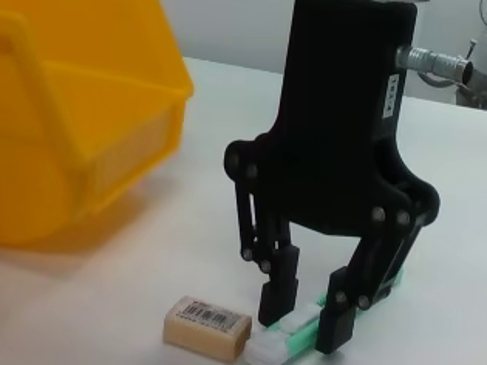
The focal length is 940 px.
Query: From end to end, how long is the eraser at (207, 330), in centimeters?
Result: 3.3 centimeters, roughly.
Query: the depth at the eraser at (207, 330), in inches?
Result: Close to 15.2 inches.
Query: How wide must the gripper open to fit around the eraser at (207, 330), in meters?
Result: 0.020 meters wide.
